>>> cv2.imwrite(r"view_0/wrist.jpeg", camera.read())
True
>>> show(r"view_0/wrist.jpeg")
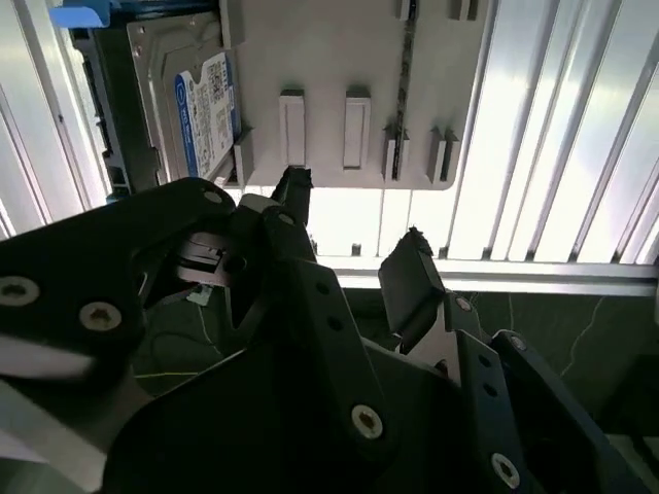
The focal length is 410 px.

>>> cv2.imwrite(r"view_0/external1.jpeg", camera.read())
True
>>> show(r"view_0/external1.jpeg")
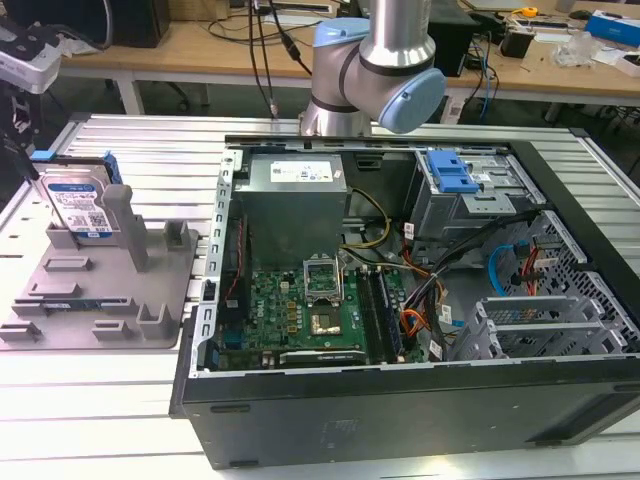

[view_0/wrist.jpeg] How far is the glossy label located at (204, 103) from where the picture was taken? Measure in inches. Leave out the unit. 8.7
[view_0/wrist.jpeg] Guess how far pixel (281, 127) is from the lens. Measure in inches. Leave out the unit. 11.7
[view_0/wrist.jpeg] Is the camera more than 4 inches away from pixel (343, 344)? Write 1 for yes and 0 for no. 0
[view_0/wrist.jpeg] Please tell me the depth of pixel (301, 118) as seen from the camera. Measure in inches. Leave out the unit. 11.7
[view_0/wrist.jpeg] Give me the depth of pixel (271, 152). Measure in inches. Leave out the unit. 12.5
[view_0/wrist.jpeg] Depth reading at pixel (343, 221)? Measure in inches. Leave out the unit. 14.1
